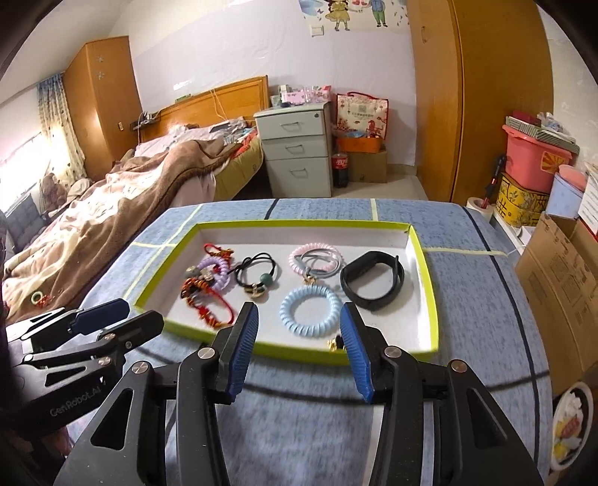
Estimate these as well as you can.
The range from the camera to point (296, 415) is 13.3 centimetres.
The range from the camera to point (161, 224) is 37.9 centimetres.
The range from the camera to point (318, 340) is 17.9 centimetres.
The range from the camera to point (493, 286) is 17.8 centimetres.
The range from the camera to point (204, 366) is 6.8 centimetres.
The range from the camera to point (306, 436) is 12.0 centimetres.
